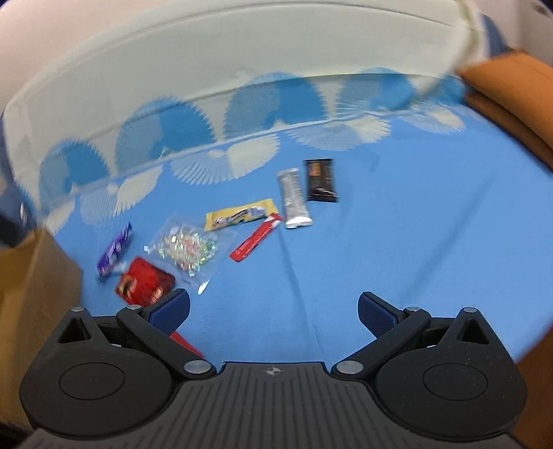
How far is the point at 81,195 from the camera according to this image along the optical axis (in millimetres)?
593

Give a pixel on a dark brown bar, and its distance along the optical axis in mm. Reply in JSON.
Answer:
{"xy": [320, 180], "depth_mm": 458}

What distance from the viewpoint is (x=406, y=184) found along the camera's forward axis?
431 mm

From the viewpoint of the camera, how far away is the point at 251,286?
13.50 inches

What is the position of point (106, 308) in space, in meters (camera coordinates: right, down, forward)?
(-0.275, 0.127, 0.345)

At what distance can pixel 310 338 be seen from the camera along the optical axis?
277 millimetres

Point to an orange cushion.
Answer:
(512,86)

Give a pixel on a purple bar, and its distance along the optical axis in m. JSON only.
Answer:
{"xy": [114, 250], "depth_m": 0.404}

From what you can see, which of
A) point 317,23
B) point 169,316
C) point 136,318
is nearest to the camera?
point 136,318

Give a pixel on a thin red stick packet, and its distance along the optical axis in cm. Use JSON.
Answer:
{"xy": [256, 242], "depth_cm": 39.3}

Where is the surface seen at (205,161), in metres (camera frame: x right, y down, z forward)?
(-0.169, -0.171, 0.596)

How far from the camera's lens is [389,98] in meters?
0.627

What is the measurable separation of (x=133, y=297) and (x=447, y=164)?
650 mm

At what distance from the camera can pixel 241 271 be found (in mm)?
363

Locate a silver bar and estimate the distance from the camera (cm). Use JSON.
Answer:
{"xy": [294, 199], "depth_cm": 44.3}

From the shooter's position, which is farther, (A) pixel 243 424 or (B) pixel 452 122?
(B) pixel 452 122

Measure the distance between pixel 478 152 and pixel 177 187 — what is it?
730mm

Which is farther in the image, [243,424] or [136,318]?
[136,318]

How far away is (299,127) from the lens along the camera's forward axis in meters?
0.642

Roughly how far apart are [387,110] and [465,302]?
1.947 ft

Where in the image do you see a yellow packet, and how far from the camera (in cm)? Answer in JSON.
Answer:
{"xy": [240, 214], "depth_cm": 42.8}

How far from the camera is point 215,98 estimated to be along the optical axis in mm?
568

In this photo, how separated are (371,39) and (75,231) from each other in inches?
37.04
